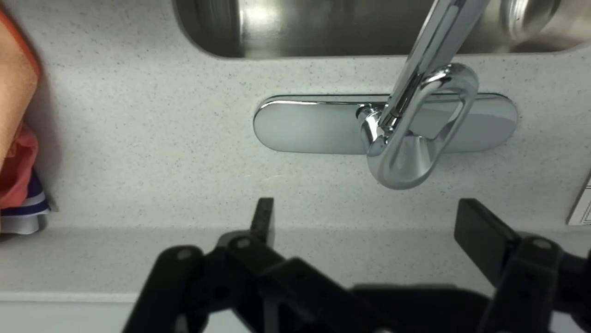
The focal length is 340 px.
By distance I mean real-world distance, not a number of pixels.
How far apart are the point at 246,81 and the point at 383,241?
0.777 ft

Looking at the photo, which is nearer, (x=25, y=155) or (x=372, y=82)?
(x=372, y=82)

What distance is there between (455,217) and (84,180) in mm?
435

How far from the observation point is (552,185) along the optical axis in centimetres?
37.5

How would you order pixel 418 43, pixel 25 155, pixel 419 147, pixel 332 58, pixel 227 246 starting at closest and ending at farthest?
pixel 227 246 → pixel 418 43 → pixel 419 147 → pixel 332 58 → pixel 25 155

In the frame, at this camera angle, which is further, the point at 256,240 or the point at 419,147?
the point at 419,147

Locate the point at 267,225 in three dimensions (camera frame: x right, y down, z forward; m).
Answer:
(-0.011, 0.022, 0.130)

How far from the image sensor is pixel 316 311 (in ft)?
0.262

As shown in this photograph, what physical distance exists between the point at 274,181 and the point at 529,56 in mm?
271

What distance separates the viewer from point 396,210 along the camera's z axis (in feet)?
1.311

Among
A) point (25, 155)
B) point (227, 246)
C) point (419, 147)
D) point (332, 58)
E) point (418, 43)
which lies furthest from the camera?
point (25, 155)

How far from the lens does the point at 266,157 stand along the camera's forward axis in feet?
1.202

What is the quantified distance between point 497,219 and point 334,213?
10.92 inches

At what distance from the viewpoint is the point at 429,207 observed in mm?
397

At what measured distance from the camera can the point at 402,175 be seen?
0.807 ft

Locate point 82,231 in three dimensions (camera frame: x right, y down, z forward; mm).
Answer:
(-269, 79, 424)

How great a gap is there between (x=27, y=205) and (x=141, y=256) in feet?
0.463

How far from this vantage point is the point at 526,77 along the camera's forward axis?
0.312m

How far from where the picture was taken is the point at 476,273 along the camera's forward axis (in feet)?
1.162

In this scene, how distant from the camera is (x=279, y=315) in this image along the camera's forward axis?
3.87 inches

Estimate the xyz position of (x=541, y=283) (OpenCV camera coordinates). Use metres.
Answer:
(0.064, 0.030, 0.088)

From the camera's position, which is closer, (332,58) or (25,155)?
(332,58)

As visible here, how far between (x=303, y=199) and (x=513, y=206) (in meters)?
0.243
